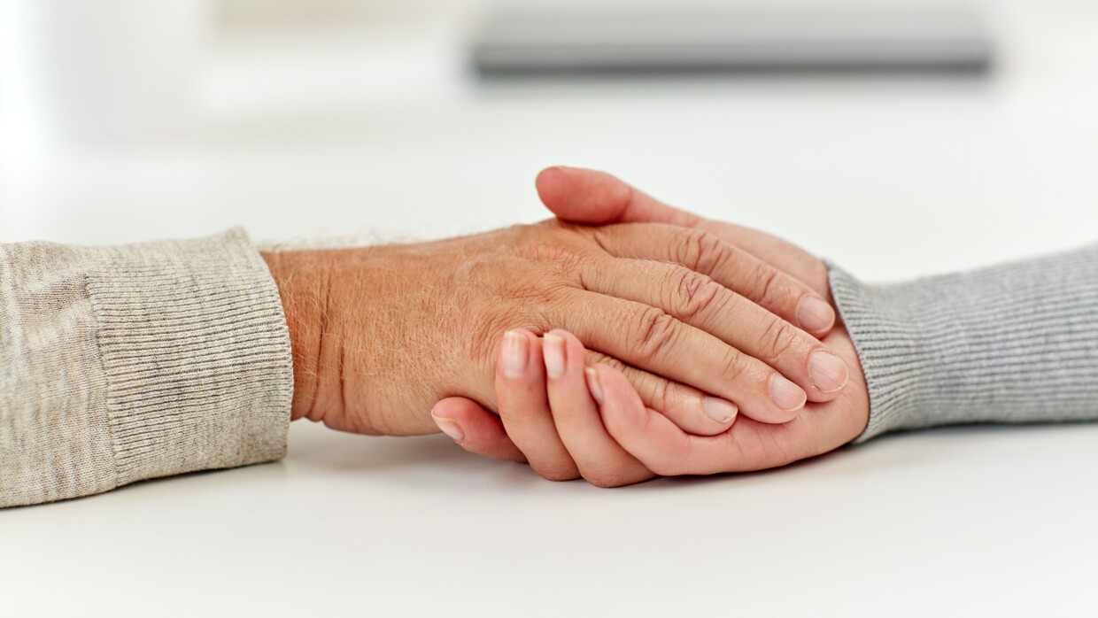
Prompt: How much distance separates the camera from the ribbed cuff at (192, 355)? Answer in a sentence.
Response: The camera is separated from the ribbed cuff at (192, 355) by 26.1in.

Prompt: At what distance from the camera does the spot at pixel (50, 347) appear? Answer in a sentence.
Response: By my estimate, the spot at pixel (50, 347) is 25.3in from the camera.

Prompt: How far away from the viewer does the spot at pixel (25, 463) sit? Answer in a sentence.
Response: In this image, the depth of the spot at pixel (25, 463) is roughly 25.5in.

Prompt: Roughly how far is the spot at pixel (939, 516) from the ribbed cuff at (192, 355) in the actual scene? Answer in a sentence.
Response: Taking depth into account, the spot at pixel (939, 516) and the ribbed cuff at (192, 355) are 10.9in apart.

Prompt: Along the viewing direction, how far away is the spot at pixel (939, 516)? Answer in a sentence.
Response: The scene depth at the spot at pixel (939, 516) is 24.8in.

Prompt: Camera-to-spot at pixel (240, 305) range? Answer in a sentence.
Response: The depth of the spot at pixel (240, 305) is 26.6in.

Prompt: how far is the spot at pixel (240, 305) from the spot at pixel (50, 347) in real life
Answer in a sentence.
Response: The vector from the spot at pixel (50, 347) to the spot at pixel (240, 305) has a length of 2.8in.

